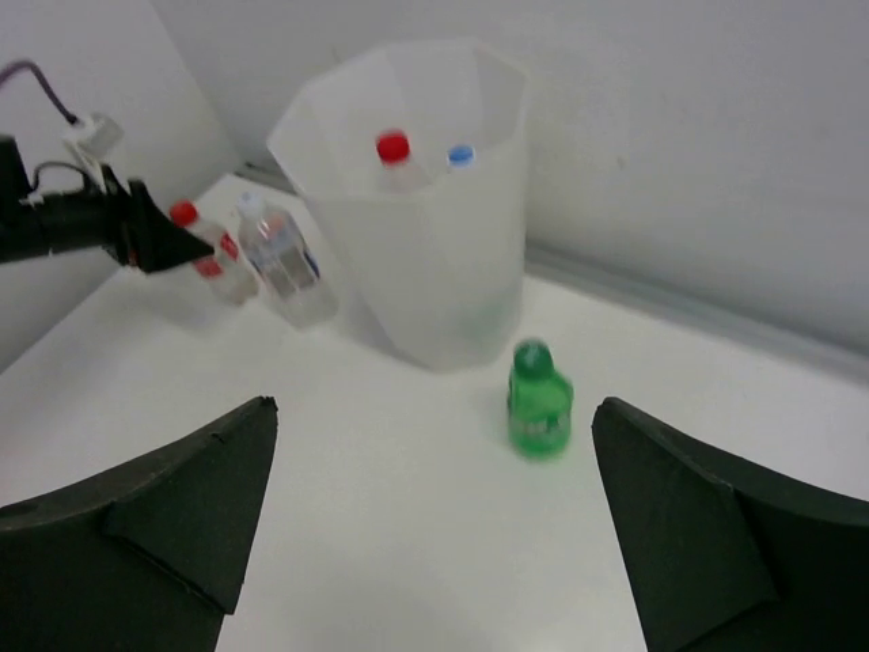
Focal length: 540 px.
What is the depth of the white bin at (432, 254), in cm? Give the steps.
True size: about 17.3 cm
Edges: (306, 202), (523, 206)
Size in the image = sqrt((523 - 306)^2 + (206 - 202)^2) = 217 px
Distance = focal length * true size / size in the image = 540 * 17.3 / 217 = 43.1 cm
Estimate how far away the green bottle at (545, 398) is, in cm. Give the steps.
True size: about 5.4 cm
Edges: (508, 398), (572, 398)
Size in the image = 572 - 508 = 64 px
Distance = focal length * true size / size in the image = 540 * 5.4 / 64 = 45.6 cm
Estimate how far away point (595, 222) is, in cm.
64.6
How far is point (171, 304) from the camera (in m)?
0.78
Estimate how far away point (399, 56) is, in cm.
50.0
